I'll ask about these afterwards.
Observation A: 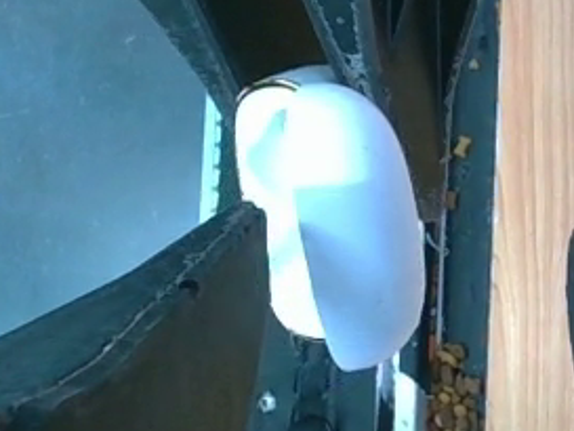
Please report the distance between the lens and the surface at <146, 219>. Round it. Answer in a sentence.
The depth is 50 cm.
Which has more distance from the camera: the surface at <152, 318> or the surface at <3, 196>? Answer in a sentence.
The surface at <3, 196> sits farther back.
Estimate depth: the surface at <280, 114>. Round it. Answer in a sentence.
The depth is 16 cm.
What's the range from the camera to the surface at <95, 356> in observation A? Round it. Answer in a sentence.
It's roughly 9 cm from the lens.
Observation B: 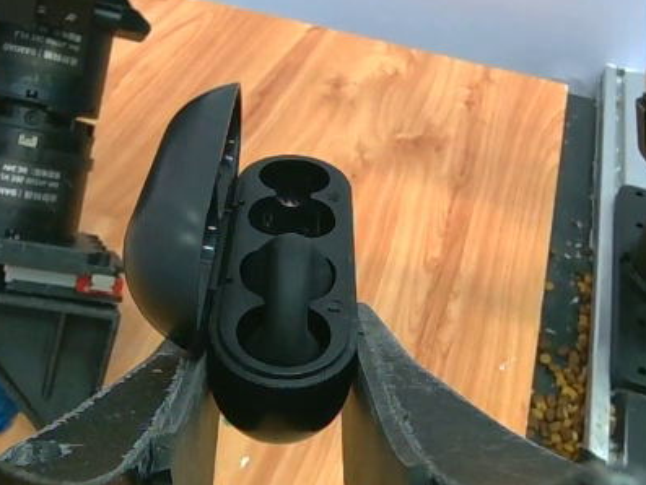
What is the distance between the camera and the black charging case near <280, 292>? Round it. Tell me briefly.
11 cm.
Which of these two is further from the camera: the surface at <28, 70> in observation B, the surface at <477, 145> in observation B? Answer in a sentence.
It's the surface at <477, 145> in observation B.
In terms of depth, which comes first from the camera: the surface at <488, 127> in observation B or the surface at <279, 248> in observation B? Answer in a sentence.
The surface at <279, 248> in observation B is the nearer one.
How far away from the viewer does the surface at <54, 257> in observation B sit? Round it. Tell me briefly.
Maybe 29 cm.
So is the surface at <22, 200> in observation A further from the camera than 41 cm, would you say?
yes
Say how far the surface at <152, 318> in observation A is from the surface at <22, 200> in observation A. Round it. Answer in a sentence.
The distance is about 48 cm.
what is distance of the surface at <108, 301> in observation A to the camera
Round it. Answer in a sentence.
The surface at <108, 301> in observation A sits about 11 cm away.
